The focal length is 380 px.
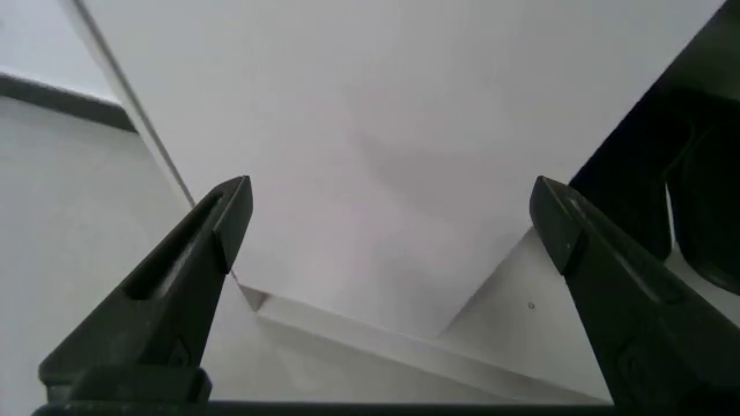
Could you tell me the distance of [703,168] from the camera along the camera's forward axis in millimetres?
314

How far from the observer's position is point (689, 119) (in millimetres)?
340

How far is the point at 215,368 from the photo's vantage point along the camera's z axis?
1.888ft

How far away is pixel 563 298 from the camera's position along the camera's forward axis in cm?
49.9

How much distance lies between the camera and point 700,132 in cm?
32.7

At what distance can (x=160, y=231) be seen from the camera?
2.328ft

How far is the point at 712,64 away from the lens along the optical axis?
32.4 cm

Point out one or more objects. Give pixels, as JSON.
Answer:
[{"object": "black slippers", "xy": [694, 173]}]
